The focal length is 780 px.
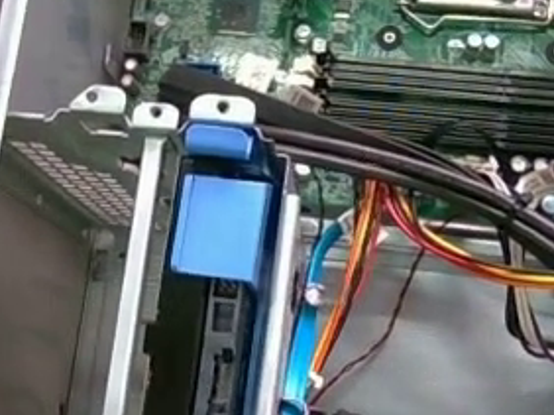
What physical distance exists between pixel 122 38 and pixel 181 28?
0.091ft

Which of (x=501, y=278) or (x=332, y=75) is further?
(x=332, y=75)

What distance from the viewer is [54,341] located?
0.316m

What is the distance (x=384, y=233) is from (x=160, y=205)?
0.153 m

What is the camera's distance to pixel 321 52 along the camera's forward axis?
362 millimetres

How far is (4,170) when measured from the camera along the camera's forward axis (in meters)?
0.254

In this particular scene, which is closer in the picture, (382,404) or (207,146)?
(207,146)

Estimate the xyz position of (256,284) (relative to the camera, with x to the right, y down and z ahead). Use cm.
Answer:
(-0.5, 2.0, 20.1)

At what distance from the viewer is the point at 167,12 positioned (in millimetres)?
374

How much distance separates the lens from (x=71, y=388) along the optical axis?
1.124ft

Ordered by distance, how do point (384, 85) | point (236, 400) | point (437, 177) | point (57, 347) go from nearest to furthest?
1. point (236, 400)
2. point (437, 177)
3. point (57, 347)
4. point (384, 85)

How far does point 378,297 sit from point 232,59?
0.419ft

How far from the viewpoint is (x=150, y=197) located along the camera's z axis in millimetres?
208

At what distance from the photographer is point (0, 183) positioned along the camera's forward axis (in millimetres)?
254

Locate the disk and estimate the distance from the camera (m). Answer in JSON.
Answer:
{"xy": [213, 353], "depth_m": 0.198}

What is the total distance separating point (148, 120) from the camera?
0.209 meters

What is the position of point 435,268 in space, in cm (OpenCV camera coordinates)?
(7.1, 2.8, 35.4)

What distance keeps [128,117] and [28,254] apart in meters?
0.097
